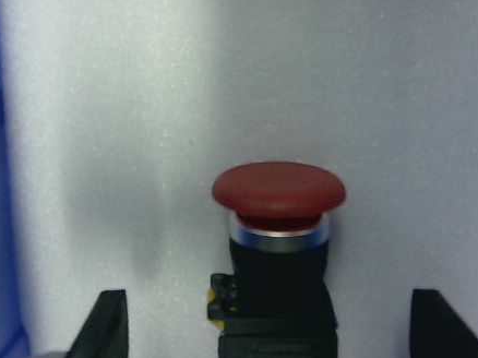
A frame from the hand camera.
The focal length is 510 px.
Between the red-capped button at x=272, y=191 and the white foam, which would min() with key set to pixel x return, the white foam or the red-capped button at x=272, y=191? The white foam.
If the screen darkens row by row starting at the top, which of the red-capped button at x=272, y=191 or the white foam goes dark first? The white foam.
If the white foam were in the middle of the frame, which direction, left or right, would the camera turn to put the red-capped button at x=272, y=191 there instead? Right.
